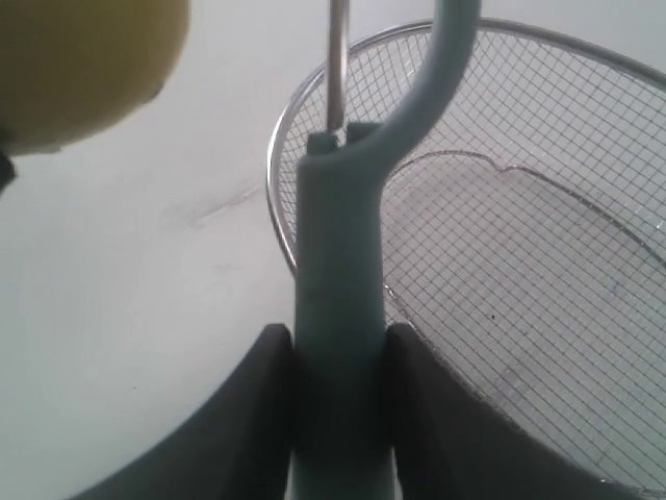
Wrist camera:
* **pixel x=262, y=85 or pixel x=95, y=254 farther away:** Pixel x=262, y=85
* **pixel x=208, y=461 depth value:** 0.066 m
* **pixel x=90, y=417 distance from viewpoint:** 0.259 m
